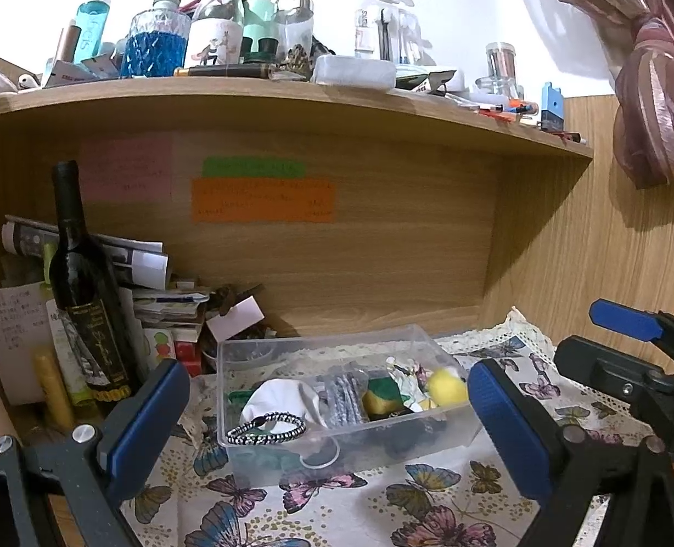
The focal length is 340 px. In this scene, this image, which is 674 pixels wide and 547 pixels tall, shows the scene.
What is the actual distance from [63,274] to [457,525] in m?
0.42

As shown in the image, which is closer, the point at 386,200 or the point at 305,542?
the point at 305,542

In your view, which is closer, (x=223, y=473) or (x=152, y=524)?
(x=152, y=524)

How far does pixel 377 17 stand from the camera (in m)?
0.38

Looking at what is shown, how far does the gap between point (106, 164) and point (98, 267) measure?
0.665 ft

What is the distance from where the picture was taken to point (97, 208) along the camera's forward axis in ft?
1.25

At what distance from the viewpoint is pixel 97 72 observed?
202mm

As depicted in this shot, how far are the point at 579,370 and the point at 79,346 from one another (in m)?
0.38

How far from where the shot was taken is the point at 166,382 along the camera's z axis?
9.0 cm

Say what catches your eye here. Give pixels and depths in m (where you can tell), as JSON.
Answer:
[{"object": "white cloth", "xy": [275, 398], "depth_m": 0.285}, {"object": "braided band", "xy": [269, 428]}, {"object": "clear plastic bin", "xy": [439, 428]}, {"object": "yellow plush toy", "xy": [446, 387], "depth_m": 0.301}, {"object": "butterfly-print cloth", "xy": [308, 532], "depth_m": 0.215}, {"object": "green-yellow sponge", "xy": [379, 398], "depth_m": 0.320}]

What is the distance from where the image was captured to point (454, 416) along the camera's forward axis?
0.29 m

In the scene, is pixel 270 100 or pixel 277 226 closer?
pixel 270 100

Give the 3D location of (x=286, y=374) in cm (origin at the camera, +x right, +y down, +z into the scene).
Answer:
(-6.6, 13.5, 43.3)

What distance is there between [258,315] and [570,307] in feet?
1.50

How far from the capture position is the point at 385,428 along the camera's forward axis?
0.27 metres

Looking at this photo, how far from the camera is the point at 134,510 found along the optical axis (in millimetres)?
193

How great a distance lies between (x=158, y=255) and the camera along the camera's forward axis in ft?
1.06

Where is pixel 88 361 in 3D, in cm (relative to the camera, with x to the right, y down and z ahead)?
(-24.2, 8.8, 25.7)
